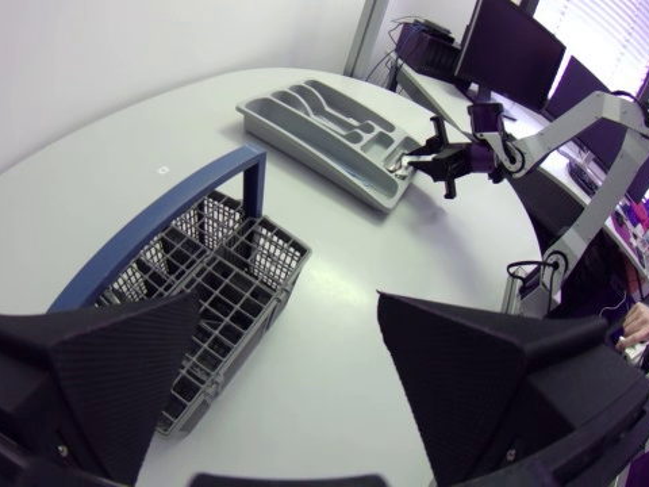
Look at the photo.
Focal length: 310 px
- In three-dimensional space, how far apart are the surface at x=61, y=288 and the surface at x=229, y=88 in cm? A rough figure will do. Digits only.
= 63
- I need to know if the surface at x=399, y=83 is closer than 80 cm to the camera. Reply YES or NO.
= NO.
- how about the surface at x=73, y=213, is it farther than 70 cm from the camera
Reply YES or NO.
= NO.
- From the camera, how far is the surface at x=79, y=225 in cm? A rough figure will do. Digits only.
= 35
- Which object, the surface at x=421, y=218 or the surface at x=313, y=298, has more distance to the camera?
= surface at x=421, y=218
